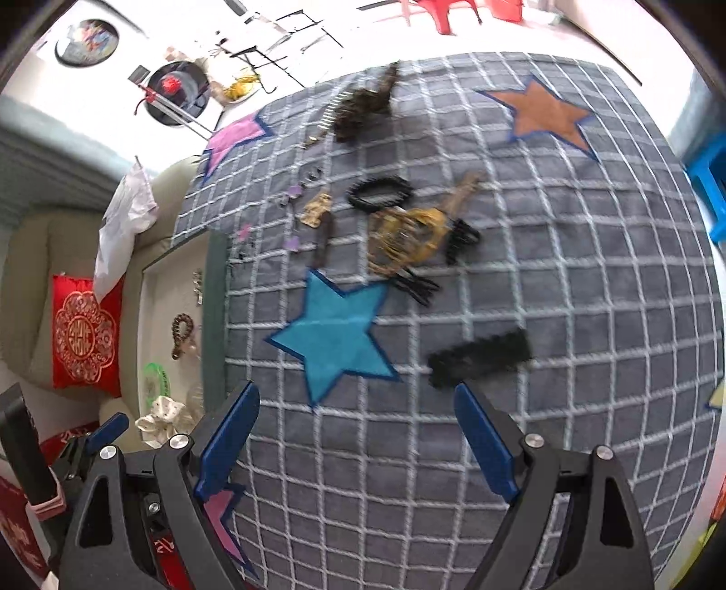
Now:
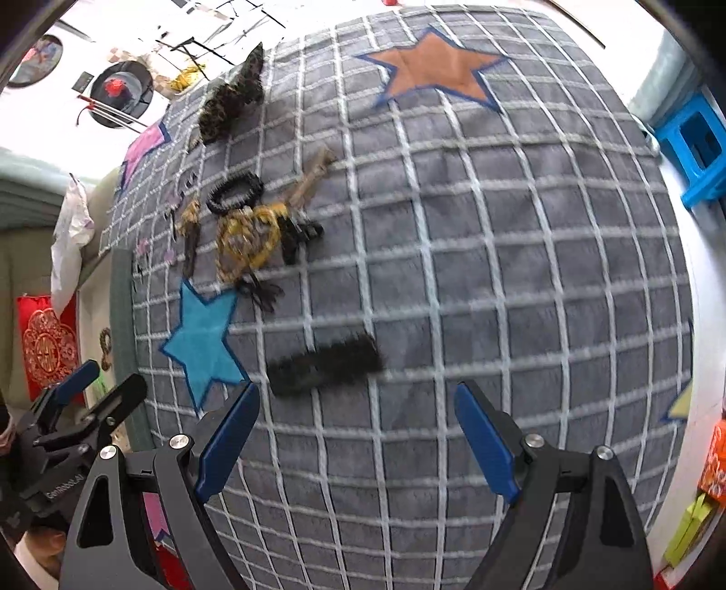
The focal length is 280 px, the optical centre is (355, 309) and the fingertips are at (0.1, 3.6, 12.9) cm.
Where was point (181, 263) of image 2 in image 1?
[307, 252]
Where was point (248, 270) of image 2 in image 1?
[404, 265]
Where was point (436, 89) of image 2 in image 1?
[550, 135]
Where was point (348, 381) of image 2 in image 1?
[502, 369]
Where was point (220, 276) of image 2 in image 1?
[371, 268]
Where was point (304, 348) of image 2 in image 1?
[462, 340]
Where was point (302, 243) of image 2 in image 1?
[460, 247]
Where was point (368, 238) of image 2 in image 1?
[518, 250]
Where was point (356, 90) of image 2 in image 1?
[487, 123]
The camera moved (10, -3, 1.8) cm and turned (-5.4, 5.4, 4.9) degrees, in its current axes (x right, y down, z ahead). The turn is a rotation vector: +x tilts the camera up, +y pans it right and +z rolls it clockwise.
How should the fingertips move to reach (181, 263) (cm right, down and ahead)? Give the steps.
Same point in image 1: (307, 252)
Lens distortion: too large to triangulate
Depth ~ 24.6 cm
Right of the camera ~ -18.0 cm
Down from the camera ~ -4.9 cm
From the fingertips = (right, down, depth) - fingertips = (-18.0, -4.9, 24.6) - (0.1, 3.6, 12.9) = (-18.1, -8.5, 11.7) cm
Between the fingers? no
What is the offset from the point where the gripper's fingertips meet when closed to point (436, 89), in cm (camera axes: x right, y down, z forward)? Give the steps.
Same point in image 1: (550, 135)
Lens distortion: too large to triangulate
Depth ~ 17.5 cm
Right of the camera ~ 6.9 cm
Down from the camera ~ -18.7 cm
From the fingertips = (right, down, depth) - fingertips = (6.9, -18.7, 17.5) - (0.1, 3.6, 12.9) = (6.8, -22.3, 4.6) cm
Between the fingers? no
